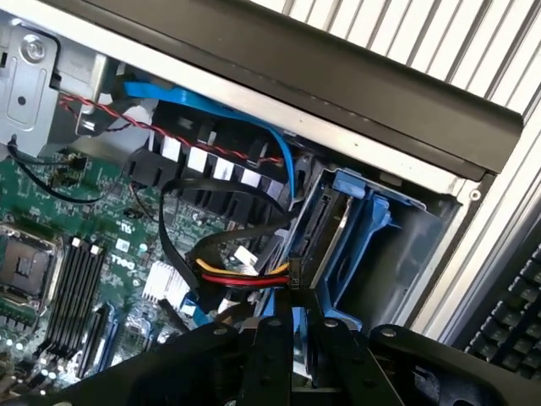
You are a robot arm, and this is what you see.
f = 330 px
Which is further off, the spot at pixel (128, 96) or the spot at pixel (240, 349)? the spot at pixel (128, 96)
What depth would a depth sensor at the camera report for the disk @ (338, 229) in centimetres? 18.4 cm
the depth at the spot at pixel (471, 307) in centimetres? 34.2 cm
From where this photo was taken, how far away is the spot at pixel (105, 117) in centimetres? 18.3 cm
